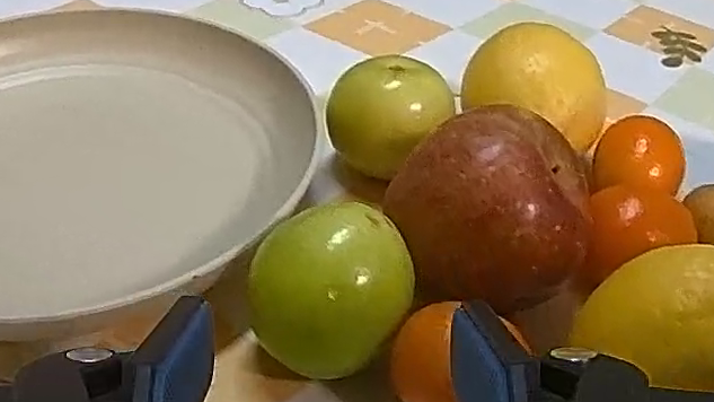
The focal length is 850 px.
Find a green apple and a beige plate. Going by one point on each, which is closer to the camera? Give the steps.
Green apple: at (329, 285), depth ≈ 21.6 cm
Beige plate: at (53, 173), depth ≈ 30.6 cm
Compare the depths: 21.6 < 30.6
Answer: green apple
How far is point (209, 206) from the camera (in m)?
0.294
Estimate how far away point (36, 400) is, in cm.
9.2
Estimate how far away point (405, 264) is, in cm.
22.9
